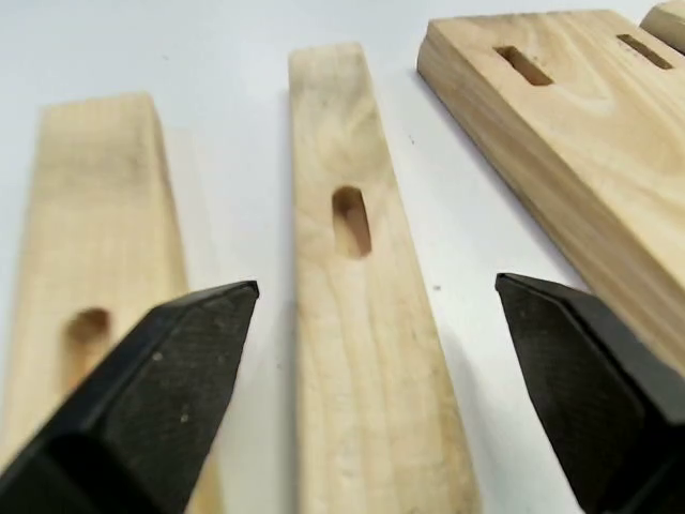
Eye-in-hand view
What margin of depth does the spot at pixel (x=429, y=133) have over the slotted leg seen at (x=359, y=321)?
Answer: Around 8.3 cm
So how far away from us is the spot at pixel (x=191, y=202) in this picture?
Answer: Around 14.7 cm
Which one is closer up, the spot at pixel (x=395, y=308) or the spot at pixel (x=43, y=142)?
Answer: The spot at pixel (x=395, y=308)
